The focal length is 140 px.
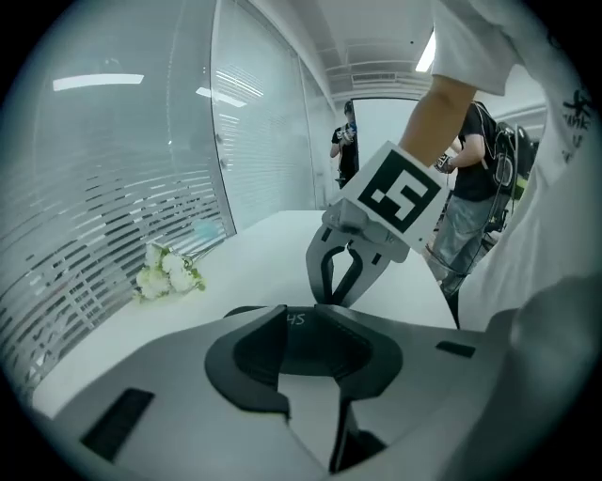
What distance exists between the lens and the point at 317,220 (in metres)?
0.581

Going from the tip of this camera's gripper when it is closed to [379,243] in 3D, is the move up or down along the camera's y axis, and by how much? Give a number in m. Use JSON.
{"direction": "up", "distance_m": 0.049}

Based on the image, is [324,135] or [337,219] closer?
[337,219]

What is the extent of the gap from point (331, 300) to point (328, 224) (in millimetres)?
94

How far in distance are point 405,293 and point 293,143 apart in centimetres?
112.6

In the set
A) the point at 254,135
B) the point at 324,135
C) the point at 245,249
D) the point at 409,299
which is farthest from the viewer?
the point at 324,135

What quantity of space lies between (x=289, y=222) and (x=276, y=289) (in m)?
0.381

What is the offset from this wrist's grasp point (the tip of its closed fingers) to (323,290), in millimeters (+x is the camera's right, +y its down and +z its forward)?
(19, 8, 52)

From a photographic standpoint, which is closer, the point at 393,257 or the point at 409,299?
the point at 393,257

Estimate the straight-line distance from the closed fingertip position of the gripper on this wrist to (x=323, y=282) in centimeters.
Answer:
5.5

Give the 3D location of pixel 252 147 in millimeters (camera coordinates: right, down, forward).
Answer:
(-218, -417, 563)

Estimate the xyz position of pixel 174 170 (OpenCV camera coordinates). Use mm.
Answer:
(-356, -195, 298)

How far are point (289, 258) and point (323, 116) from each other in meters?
2.329

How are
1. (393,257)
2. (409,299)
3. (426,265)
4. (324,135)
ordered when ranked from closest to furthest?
(393,257) < (409,299) < (426,265) < (324,135)

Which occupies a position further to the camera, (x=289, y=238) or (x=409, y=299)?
(x=289, y=238)

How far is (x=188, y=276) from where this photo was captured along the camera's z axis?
8.67 inches

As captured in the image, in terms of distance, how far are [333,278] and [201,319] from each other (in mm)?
238

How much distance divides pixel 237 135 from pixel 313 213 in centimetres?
48.3

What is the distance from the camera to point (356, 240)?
14.6 centimetres

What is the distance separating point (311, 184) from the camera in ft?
4.508

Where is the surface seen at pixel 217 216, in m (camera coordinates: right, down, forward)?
(-0.291, -0.081, 0.456)

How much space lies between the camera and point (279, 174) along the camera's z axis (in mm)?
803

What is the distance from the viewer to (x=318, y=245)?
0.523 ft

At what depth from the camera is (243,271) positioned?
0.299 m

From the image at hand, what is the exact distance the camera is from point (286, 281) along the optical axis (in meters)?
0.261

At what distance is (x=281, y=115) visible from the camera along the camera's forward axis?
751mm

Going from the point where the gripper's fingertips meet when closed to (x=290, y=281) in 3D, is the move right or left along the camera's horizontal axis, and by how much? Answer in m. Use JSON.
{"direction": "left", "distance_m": 0.028}
